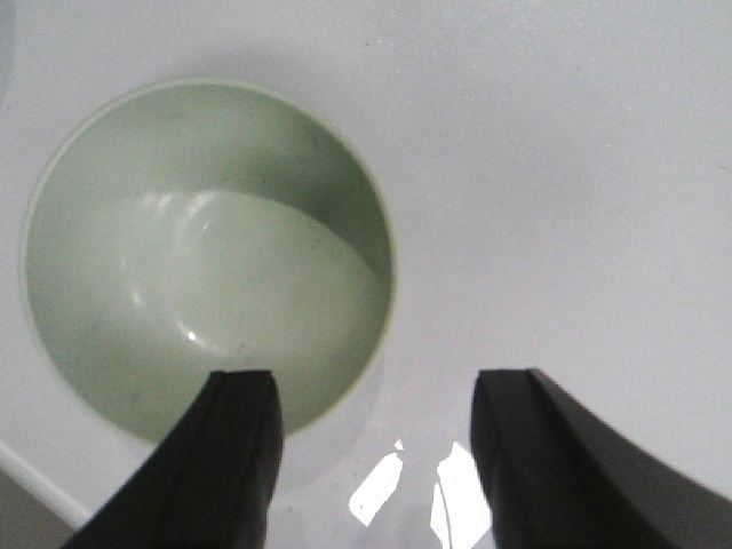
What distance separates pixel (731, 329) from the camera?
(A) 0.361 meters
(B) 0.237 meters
B
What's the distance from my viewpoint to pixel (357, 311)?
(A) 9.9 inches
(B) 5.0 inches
A
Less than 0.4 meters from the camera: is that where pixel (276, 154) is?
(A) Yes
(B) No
A
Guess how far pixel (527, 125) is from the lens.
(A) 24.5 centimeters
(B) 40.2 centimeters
A
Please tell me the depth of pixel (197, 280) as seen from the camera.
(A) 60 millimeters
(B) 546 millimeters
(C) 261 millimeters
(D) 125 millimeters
C
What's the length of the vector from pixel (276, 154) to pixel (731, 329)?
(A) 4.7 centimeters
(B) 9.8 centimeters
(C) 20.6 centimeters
C
